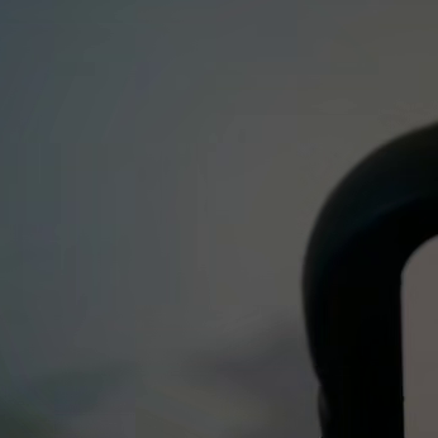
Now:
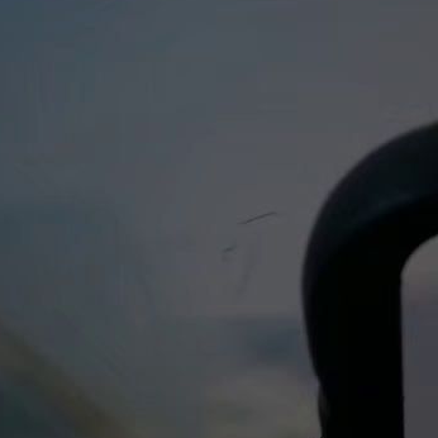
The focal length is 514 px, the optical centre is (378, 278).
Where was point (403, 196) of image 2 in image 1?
on the gripper
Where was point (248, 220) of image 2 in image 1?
out of view
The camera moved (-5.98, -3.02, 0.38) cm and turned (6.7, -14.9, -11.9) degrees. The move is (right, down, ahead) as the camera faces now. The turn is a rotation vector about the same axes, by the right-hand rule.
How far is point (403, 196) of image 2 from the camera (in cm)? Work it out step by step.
Match in image 1: it moves with the camera, so can't triangulate
Estimated depth ≈ 11.5 cm
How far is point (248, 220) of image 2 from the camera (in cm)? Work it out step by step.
Match in image 1: out of view, so can't triangulate
Estimated depth ≈ 22.6 cm
